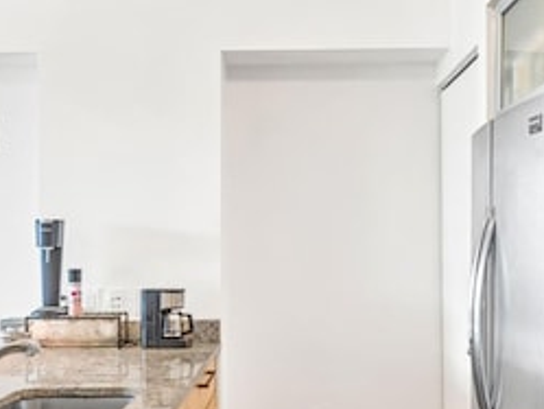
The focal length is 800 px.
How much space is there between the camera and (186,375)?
268 cm

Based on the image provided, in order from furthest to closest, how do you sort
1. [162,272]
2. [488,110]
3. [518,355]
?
[162,272]
[488,110]
[518,355]

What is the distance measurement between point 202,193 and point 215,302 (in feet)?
1.63

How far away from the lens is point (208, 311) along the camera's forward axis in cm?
359

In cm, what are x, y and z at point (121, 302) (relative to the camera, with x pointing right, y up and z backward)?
(-68, -44, -359)

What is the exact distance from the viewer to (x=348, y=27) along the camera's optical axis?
144 inches

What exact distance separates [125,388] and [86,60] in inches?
70.8

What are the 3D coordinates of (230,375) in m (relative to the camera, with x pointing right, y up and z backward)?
(-0.21, -0.84, -3.93)

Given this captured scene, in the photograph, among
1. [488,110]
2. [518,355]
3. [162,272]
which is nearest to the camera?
[518,355]

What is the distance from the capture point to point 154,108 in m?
3.65

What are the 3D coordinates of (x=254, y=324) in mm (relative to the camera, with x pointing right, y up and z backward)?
(-87, -600, -3964)

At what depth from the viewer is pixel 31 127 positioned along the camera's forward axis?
4092 millimetres

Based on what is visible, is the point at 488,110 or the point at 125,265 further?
the point at 125,265

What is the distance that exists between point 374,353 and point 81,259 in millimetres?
1485

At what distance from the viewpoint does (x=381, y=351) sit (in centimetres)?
393

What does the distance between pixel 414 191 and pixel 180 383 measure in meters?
1.86

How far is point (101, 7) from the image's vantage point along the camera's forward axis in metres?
3.69

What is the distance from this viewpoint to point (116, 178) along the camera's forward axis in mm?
3634

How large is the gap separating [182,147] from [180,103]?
0.65 ft

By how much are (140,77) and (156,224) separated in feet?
2.19

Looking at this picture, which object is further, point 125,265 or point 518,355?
point 125,265

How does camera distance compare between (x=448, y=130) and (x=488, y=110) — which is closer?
(x=488, y=110)

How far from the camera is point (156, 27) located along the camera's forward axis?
3.68m
